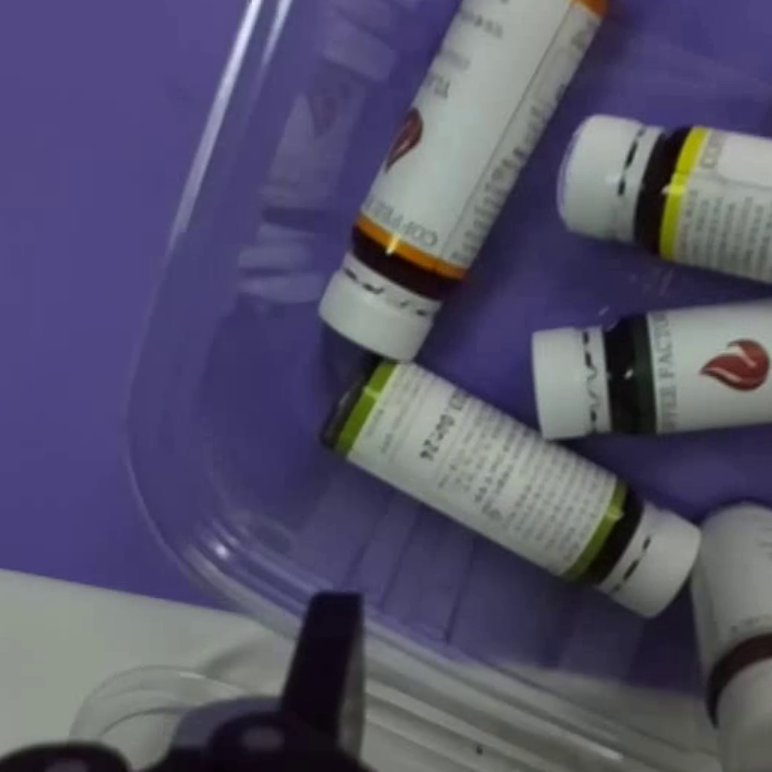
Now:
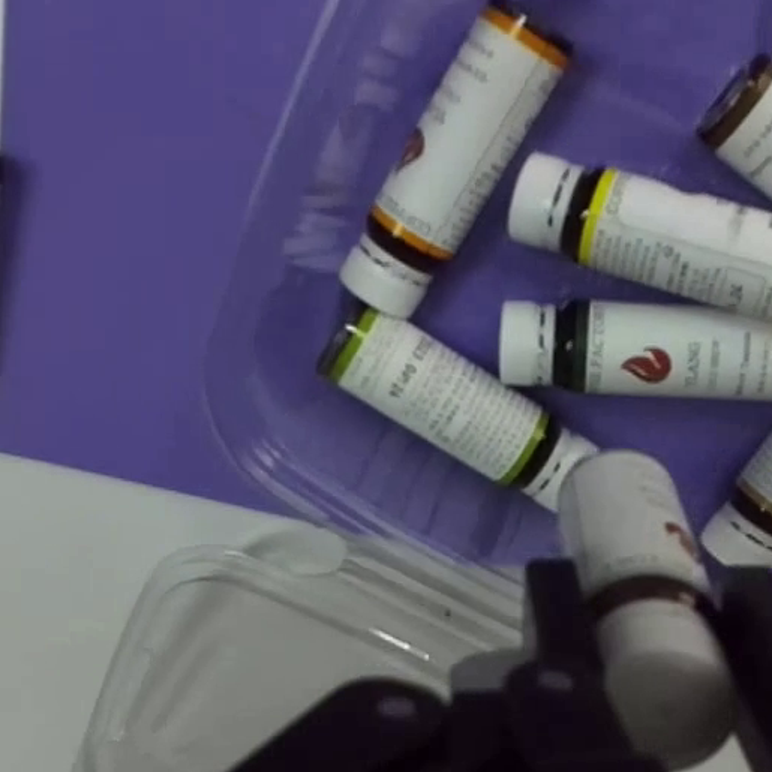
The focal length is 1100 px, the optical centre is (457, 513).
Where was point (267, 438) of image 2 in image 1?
[221, 521]
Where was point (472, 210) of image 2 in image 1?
[490, 211]
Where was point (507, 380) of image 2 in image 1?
[551, 433]
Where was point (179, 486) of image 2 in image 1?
[122, 588]
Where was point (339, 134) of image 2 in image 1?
[306, 116]
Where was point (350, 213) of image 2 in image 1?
[327, 227]
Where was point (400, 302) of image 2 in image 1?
[401, 338]
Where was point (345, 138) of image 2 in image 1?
[317, 125]
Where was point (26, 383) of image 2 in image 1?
out of view
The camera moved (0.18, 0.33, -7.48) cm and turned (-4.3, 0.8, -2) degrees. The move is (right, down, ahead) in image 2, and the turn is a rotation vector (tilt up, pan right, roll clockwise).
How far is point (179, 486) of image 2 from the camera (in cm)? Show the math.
Match in image 1: (122, 588)
Lens distortion: small
Without the rotation = (122, 588) rotated by (4.3, -0.8, 2) degrees = (105, 493)
Shift in x = 105 - 179 = -74 px
Pixels from centre = 105 - 457 = -352 px
Depth = (focal length * move right - pixels from centre * move ahead) / shift = (1100 * 0.18 - (-352) * (-7.48)) / (-74) = (198 - 2632.96) / (-74) = -2434.96 / (-74) = 32.9 cm
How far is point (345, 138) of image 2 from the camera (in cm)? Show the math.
Match in image 1: (317, 125)
Lens distortion: small
Without the rotation = (317, 125) rotated by (4.3, -0.8, 2) degrees = (312, 24)
Shift in y = 24 - 138 = -114 px
Pixels from centre = 24 - 513 = -489 px
Depth = (focal length * move down - pixels from centre * move ahead) / shift = (1100 * 0.33 - (-489) * (-7.48)) / (-114) = (363 - 3657.72) / (-114) = -3294.72 / (-114) = 28.9 cm
